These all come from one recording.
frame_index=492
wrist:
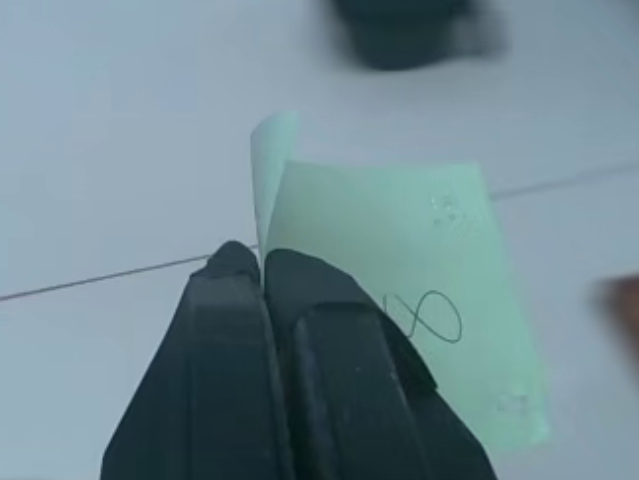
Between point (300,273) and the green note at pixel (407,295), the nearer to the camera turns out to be point (300,273).
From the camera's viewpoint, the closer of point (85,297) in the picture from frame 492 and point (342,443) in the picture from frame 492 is point (342,443) in the picture from frame 492.
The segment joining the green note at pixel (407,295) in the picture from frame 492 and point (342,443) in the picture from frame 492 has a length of 0.059 meters.
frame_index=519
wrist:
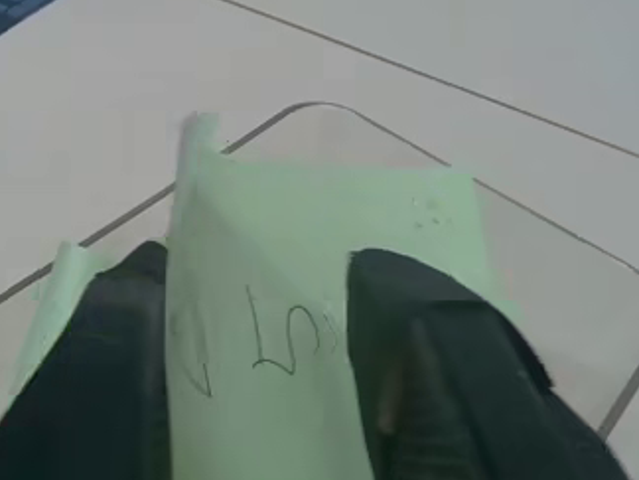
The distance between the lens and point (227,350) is 0.096 meters.
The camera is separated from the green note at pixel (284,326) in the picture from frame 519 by 0.101 meters.
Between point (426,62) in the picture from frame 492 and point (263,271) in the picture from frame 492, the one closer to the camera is point (263,271) in the picture from frame 492.
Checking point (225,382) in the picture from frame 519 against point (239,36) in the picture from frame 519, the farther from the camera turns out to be point (239,36) in the picture from frame 519.
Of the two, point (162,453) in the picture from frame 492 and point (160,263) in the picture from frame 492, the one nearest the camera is point (162,453) in the picture from frame 492.
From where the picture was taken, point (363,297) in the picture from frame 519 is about 0.089 meters away.
